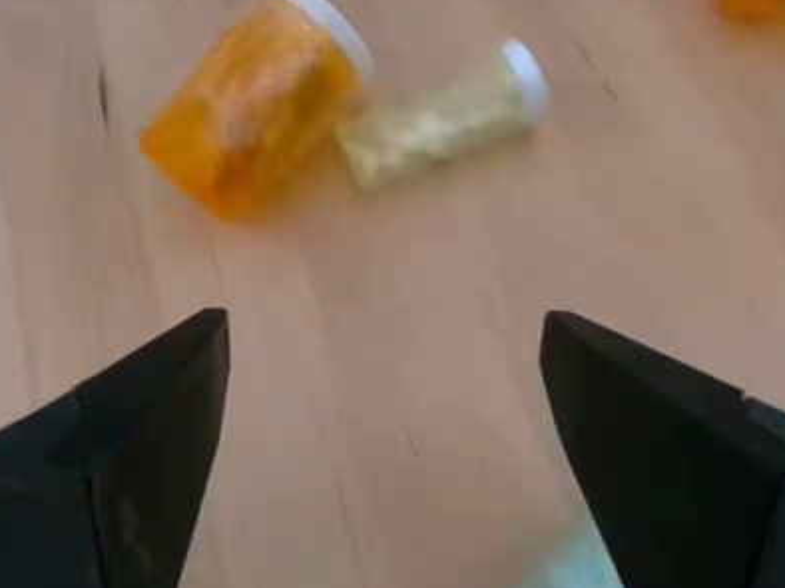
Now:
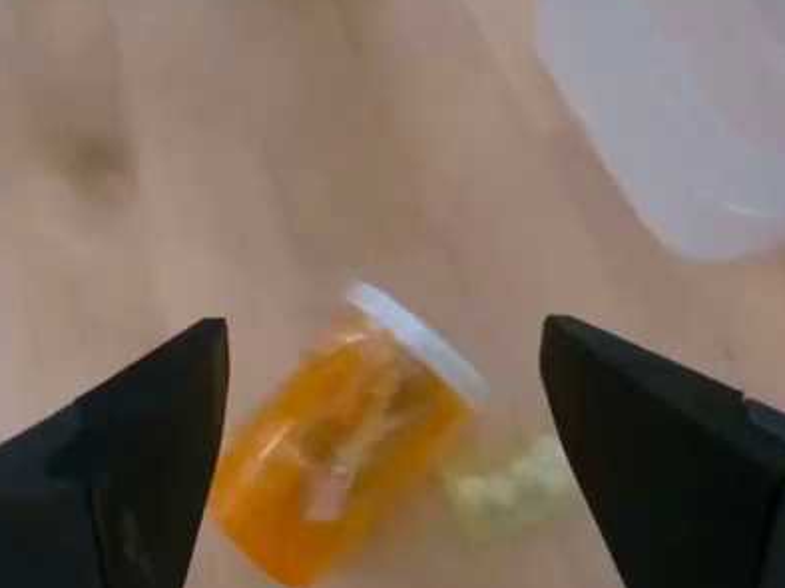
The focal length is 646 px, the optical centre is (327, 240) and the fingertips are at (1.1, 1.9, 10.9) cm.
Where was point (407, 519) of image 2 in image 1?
[313, 182]
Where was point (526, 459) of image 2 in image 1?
[409, 128]
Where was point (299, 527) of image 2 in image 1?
[223, 154]
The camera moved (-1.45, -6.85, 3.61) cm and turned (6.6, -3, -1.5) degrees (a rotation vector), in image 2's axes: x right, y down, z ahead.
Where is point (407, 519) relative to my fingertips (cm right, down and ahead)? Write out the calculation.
Match in image 1: (313, 182)
Lens distortion: small
Corrected for the turn = (313, 182) rotated by (-6.6, 3, 1.5) degrees = (347, 257)
Disparity in y = 257 - 519 = -262 px
Pixels from centre = 257 - 240 = 17 px
Depth = (focal length × move down - pixels from centre × move ahead) / disparity = (646 × (-6.85) - 17 × 3.61) / (-262) = (-4425.1 - 61.37) / (-262) = -4486.47 / (-262) = 17.1 cm
Right of the camera = (x - centre x) × depth / focal length = (407 - 327) × 17.1 / 646 = 2.1 cm
Down from the camera = (y - centre y) × depth / focal length = (519 - 240) × 17.1 / 646 = 7.4 cm
Offset = (right, down, depth) - fingertips = (2.1, 7.4, 17.1) - (1.1, 1.9, 10.9) = (1.0, 5.5, 6.2) cm
Between the fingers? no
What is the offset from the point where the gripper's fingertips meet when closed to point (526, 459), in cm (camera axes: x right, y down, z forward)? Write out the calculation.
Match in image 1: (409, 128)
Lens distortion: small
Corrected for the turn = (409, 128) rotated by (-6.6, 3, 1.5) degrees = (444, 205)
Disparity in y = 205 - 459 = -254 px
Pixels from centre = 205 - 240 = -35 px
Depth = (focal length × move down - pixels from centre × move ahead) / disparity = (646 × (-6.85) - (-35) × 3.61) / (-254) = (-4425.1 - (-126.35)) / (-254) = -4298.75 / (-254) = 16.9 cm
Right of the camera = (x - centre x) × depth / focal length = (526 - 327) × 16.9 / 646 = 5.2 cm
Down from the camera = (y - centre y) × depth / focal length = (459 - 240) × 16.9 / 646 = 5.7 cm
Offset = (right, down, depth) - fingertips = (5.2, 5.7, 16.9) - (1.1, 1.9, 10.9) = (4.1, 3.8, 6.0) cm
Between the fingers? no
